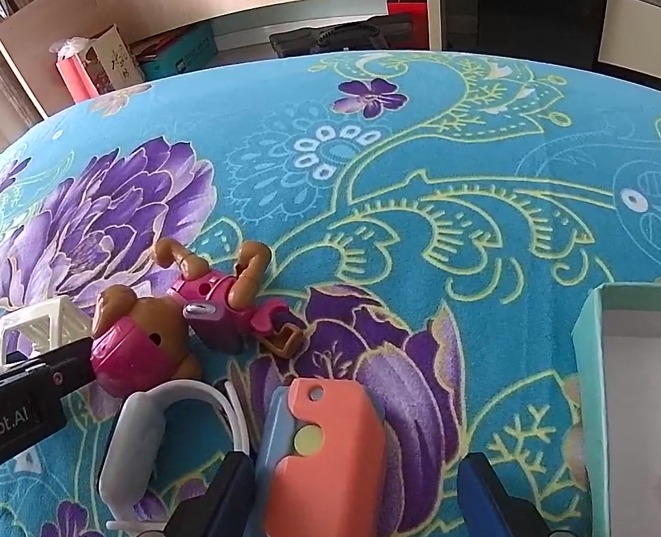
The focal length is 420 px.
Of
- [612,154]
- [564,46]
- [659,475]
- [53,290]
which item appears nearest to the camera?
[659,475]

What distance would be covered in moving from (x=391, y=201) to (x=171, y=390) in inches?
4.82

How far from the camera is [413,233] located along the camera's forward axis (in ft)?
0.578

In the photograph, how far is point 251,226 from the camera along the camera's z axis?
0.195m

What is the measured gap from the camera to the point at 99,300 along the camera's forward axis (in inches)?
5.44

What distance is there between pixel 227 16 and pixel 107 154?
1.490 m

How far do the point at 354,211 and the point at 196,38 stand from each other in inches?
62.46

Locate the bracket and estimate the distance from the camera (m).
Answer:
(37, 328), 0.156 m

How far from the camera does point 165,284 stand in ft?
0.612

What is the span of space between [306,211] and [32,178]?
0.957 ft

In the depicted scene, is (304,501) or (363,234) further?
(363,234)

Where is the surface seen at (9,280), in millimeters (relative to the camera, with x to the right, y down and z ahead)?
(-219, -5, 226)

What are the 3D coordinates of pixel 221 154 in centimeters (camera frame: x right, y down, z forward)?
(-6.4, -7.0, 24.0)

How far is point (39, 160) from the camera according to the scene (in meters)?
0.328

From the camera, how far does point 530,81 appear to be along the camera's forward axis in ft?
0.758

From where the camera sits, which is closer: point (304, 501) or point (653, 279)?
point (304, 501)

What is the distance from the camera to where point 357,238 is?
0.591ft

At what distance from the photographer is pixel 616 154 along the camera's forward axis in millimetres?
185
